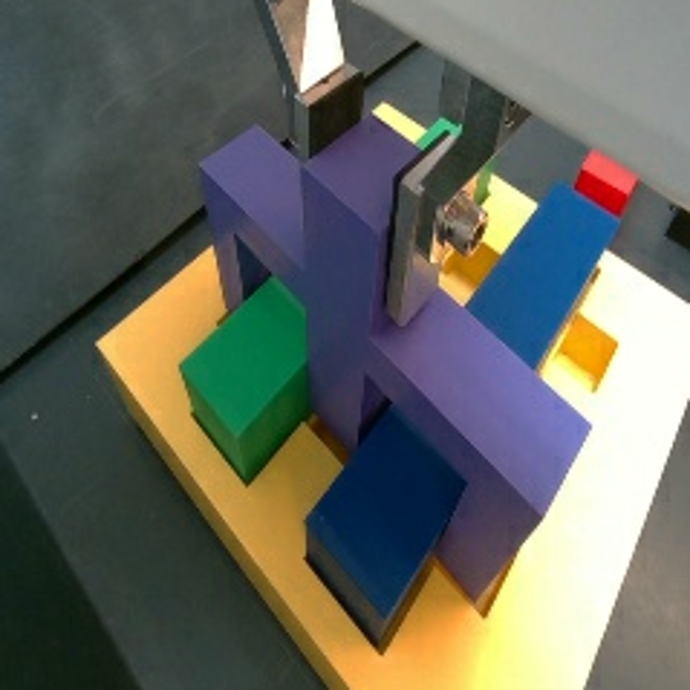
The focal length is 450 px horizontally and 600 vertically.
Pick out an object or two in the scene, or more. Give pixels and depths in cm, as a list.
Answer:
- board (639,466): 20.1 cm
- long dark-blue bar (544,269): 21.8 cm
- green block (252,379): 18.1 cm
- blue block (388,512): 15.8 cm

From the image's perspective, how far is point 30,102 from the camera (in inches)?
10.81

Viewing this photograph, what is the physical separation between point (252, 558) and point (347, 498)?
47 millimetres

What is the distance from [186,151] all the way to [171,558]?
21.8 cm

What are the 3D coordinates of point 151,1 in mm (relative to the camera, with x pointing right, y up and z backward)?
(-138, 184, -316)

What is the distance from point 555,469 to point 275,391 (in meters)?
0.101

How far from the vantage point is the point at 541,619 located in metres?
0.170

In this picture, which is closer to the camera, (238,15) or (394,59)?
(238,15)

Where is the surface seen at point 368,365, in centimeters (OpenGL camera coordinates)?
(0.8, -0.5, -15.2)

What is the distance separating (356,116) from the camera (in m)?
0.140

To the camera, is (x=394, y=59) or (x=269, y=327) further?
(x=394, y=59)

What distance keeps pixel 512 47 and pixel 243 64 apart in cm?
33.8

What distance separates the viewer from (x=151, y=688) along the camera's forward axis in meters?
0.201

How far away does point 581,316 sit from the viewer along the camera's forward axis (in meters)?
0.242

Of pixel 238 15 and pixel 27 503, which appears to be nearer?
pixel 27 503

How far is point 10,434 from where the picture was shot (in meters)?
0.257

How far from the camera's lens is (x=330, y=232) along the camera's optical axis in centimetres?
13.4

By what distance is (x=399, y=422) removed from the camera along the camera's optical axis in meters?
0.175
